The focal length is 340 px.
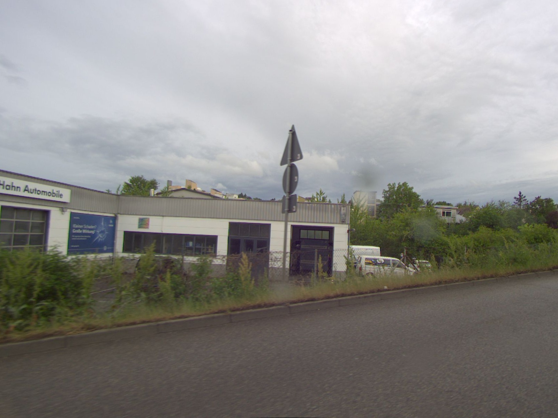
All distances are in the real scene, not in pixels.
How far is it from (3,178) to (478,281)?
20.2m

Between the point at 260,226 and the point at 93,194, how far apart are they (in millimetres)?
11501

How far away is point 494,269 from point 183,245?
21.2 meters

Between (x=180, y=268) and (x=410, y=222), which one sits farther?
(x=410, y=222)

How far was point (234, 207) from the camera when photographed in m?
25.2

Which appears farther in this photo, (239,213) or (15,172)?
(239,213)

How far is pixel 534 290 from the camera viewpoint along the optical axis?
704 centimetres

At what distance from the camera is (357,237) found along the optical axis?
42.6 m

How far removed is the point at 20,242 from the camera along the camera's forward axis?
5142 millimetres

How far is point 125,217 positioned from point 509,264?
2459 centimetres

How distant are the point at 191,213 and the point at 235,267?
2043cm

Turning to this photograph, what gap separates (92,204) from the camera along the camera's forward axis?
2372 centimetres

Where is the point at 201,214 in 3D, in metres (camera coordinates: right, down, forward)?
(-5.73, 0.41, 25.50)

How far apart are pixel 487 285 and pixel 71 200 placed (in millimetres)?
22573

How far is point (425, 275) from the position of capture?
759 centimetres

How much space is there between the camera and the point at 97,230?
24401 millimetres

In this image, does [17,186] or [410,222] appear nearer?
[17,186]

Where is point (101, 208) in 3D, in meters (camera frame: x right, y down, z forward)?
(-12.49, -0.04, 24.65)

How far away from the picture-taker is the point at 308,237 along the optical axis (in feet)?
114

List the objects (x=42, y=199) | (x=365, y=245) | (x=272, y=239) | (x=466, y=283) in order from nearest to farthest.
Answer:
1. (x=466, y=283)
2. (x=42, y=199)
3. (x=272, y=239)
4. (x=365, y=245)

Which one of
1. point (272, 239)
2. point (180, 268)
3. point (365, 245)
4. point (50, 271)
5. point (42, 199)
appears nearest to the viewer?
point (50, 271)

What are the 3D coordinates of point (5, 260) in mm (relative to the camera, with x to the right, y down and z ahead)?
(-3923, 711, 5082)

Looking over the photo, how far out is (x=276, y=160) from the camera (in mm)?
6907
